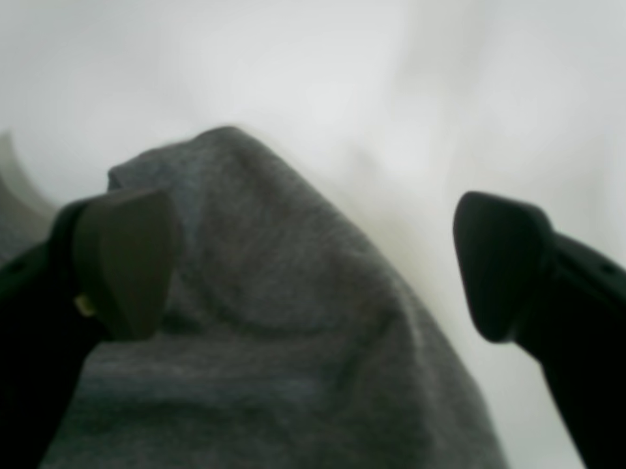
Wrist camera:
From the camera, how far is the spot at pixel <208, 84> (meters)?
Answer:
0.22 m
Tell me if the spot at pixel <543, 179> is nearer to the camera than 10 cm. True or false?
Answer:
false
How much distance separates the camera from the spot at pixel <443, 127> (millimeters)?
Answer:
197 mm
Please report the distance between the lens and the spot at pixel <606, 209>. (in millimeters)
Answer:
178 mm
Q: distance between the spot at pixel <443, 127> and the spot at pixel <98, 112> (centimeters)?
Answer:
21 cm
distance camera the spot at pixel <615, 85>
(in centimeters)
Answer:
19 cm
